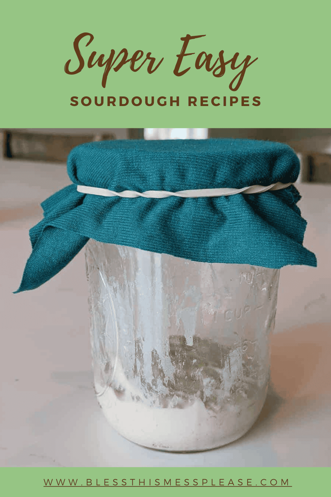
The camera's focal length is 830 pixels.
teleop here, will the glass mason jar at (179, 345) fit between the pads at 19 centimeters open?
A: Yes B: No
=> A
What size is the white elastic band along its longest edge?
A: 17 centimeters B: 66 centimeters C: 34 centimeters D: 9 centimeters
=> D
